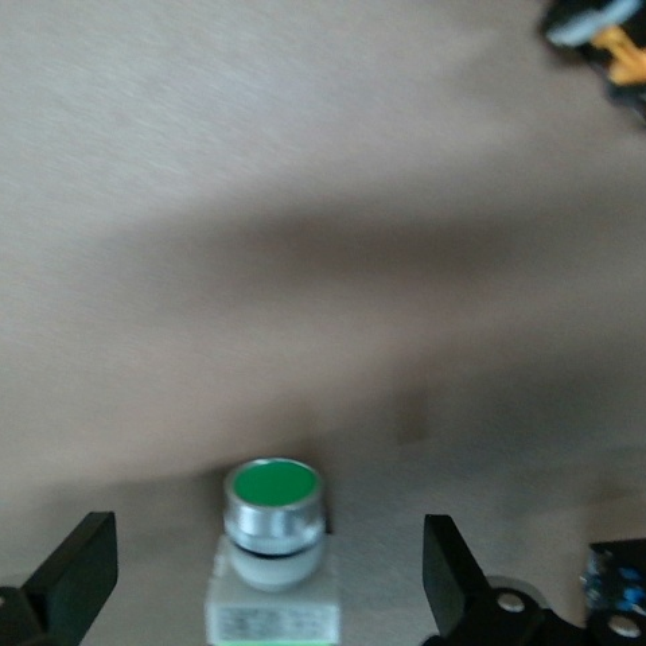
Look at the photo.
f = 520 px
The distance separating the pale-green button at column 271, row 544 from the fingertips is 0.8 inches.
